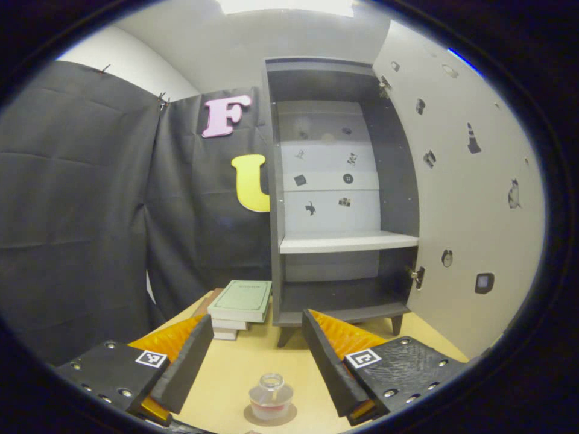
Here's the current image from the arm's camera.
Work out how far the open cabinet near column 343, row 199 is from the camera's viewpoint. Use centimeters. 70.2 cm
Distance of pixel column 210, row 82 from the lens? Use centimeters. 198.9 cm
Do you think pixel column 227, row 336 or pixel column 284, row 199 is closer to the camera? pixel column 227, row 336
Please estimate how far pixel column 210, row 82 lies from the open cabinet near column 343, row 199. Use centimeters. 284.4 cm
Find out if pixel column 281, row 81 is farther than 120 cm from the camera no
